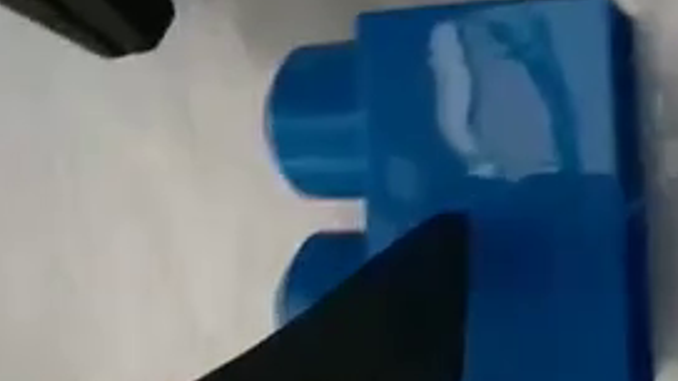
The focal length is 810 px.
more distant: the spot at pixel [345, 377] or the spot at pixel [407, 128]: spot at pixel [407, 128]
the spot at pixel [337, 195] camera distance (millimeters): 134
depth margin the spot at pixel [98, 110] over the spot at pixel [449, 290] (millimeters): 92
